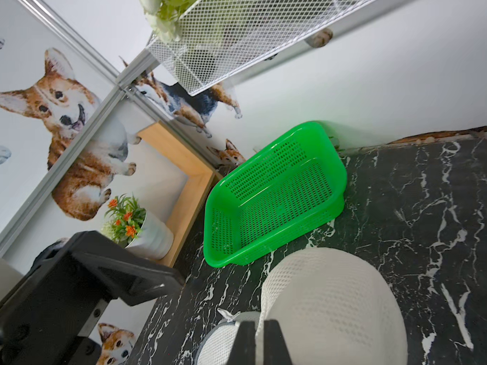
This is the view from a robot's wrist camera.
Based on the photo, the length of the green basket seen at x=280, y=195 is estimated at 381mm.
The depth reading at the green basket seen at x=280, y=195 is 670mm.
